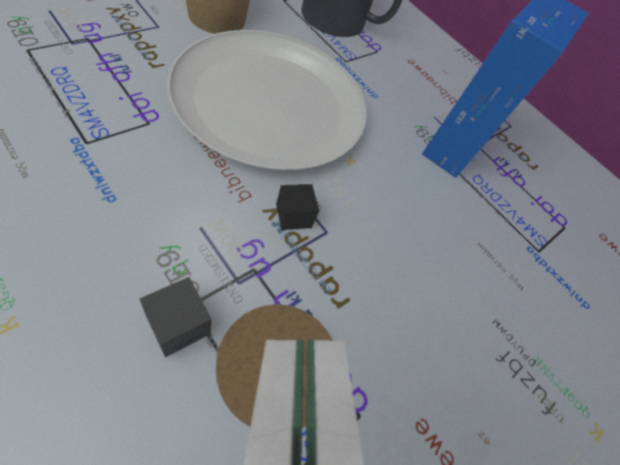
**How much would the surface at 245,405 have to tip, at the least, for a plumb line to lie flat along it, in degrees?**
90°.

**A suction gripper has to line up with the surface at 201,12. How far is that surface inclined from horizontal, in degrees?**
83°.

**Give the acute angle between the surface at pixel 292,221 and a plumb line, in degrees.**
0°.

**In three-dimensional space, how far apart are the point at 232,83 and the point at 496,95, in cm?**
26.6 cm.

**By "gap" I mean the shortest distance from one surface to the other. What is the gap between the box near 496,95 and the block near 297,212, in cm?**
15.9 cm.

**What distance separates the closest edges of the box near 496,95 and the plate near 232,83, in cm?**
7.3 cm.

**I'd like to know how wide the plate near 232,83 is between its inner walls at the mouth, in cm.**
20.5 cm.

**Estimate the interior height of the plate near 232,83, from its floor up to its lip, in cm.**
1.4 cm.

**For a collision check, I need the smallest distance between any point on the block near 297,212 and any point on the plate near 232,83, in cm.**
2.5 cm.

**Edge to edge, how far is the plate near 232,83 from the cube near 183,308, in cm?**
12.7 cm.

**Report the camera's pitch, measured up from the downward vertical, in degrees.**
34°.

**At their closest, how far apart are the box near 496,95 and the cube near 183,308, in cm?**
29.3 cm.

